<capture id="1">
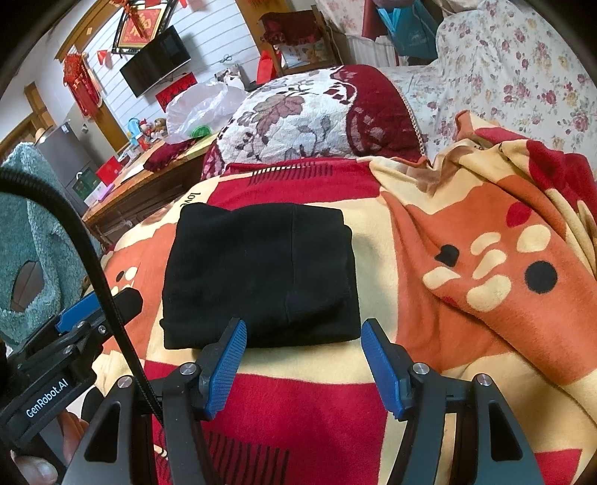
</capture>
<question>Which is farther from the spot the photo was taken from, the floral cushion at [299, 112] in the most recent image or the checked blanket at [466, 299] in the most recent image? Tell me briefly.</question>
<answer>Probably the floral cushion.</answer>
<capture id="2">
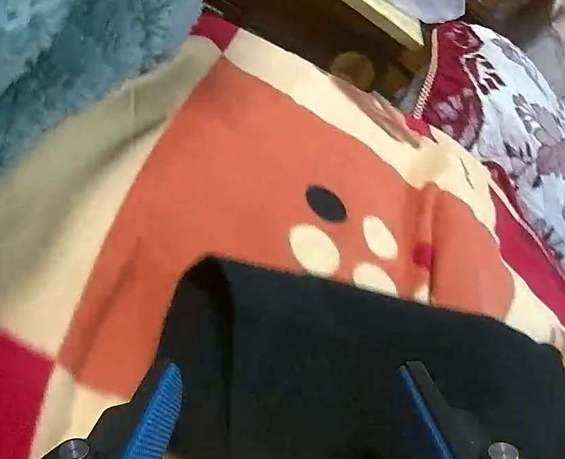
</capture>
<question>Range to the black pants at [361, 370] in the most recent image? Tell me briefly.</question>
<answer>It's 193 mm away.</answer>
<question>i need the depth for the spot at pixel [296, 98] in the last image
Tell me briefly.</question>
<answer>That's 332 mm.</answer>
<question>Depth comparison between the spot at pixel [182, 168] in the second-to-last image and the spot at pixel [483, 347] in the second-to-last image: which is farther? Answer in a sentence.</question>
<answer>The more distant is the spot at pixel [182, 168] in the second-to-last image.</answer>
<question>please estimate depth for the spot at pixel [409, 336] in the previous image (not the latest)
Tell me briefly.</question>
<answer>Estimated at 193 mm.</answer>
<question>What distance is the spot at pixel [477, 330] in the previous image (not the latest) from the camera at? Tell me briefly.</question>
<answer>Looks like 148 mm.</answer>
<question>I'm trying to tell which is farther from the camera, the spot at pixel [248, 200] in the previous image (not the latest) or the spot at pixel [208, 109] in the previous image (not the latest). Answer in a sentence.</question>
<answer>The spot at pixel [208, 109] in the previous image (not the latest) is the more distant one.</answer>
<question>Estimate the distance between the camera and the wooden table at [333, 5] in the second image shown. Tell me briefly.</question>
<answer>635 mm from the camera.</answer>
